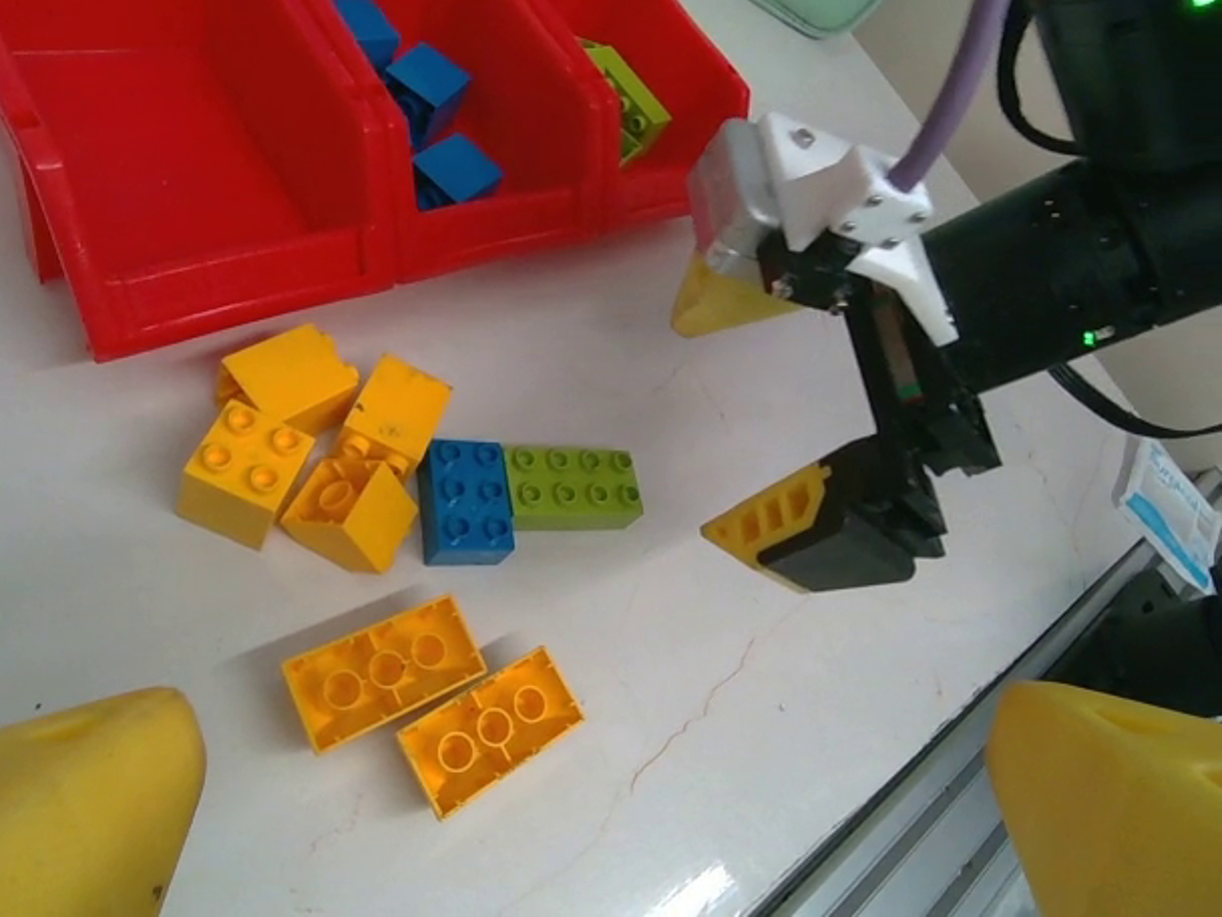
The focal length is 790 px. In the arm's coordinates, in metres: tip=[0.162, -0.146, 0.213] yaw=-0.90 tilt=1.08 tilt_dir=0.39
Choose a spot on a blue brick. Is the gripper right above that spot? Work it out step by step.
Blue brick: pixel (370, 21)
Spot straight below the gripper: (300, 854)
Gap right in the picture ≈ -0.037 m (as if seen from straight overhead; perspective puts the point's pixel right of the landing spot)
Gap up in the picture ≈ 0.374 m
Picture right, in the arm's axes = (cos(yaw), sin(yaw)) = (cos(-0.90), sin(-0.90)) = (0.622, -0.783)
Picture up, in the arm's axes = (-sin(yaw), cos(yaw)) = (0.783, 0.622)
Move = gap right × picture right + gap up × picture up = -0.037 × (0.622, -0.783) + 0.374 × (0.783, 0.622) = (0.270, 0.262) m
Goal = tip + move = (0.162, -0.146) + (0.270, 0.262) = (0.432, 0.116) m
Distance to move = √(0.270² + 0.262²) = 0.376 m
Lined up (within 0.02 m)? 0.376 ≥ 0.02, so no
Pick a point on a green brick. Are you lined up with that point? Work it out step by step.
Green brick: pixel (567, 489)
Spot straight below the gripper: (300, 854)
Gap right in the picture ≈ 0.083 m
Gap up in the picture ≈ 0.138 m
Picture right, in the arm's axes = (cos(yaw), sin(yaw)) = (cos(-0.90), sin(-0.90)) = (0.622, -0.783)
Picture up, in the arm's axes = (-sin(yaw), cos(yaw)) = (0.783, 0.622)
Move = gap right × picture right + gap up × picture up = 0.083 × (0.622, -0.783) + 0.138 × (0.783, 0.622) = (0.160, 0.021) m
Goal = tip + move = (0.162, -0.146) + (0.160, 0.021) = (0.322, -0.125) m
Distance to move = √(0.160² + 0.021²) = 0.161 m
Lined up (within 0.02 m)? 0.161 ≥ 0.02, so no
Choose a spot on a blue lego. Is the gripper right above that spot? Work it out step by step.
Blue lego: pixel (465, 503)
Spot straight below the gripper: (300, 854)
Gap right in the picture ≈ 0.039 m
Gap up in the picture ≈ 0.123 m
Picture right, in the arm's axes = (cos(yaw), sin(yaw)) = (cos(-0.90), sin(-0.90)) = (0.622, -0.783)
Picture up, in the arm's axes = (-sin(yaw), cos(yaw)) = (0.783, 0.622)
Move = gap right × picture right + gap up × picture up = 0.039 × (0.622, -0.783) + 0.123 × (0.783, 0.622) = (0.121, 0.046) m
Goal = tip + move = (0.162, -0.146) + (0.121, 0.046) = (0.283, -0.100) m
Distance to move = √(0.121² + 0.046²) = 0.129 m
Lined up (within 0.02 m)? 0.129 ≥ 0.02, so no
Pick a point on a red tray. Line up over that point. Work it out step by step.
Red tray: pixel (206, 133)
Spot straight below the gripper: (300, 854)
Gap right in the picture ≈ -0.095 m
Gap up in the picture ≈ 0.289 m
Picture right, in the arm's axes = (cos(yaw), sin(yaw)) = (cos(-0.90), sin(-0.90)) = (0.622, -0.783)
Picture up, in the arm's axes = (-sin(yaw), cos(yaw)) = (0.783, 0.622)
Move = gap right × picture right + gap up × picture up = -0.095 × (0.622, -0.783) + 0.289 × (0.783, 0.622) = (0.167, 0.254) m
Goal = tip + move = (0.162, -0.146) + (0.167, 0.254) = (0.329, 0.108) m
Distance to move = √(0.167² + 0.254²) = 0.304 m
Lined up before moving (within 0.02 m)? 0.304 ≥ 0.02, so no
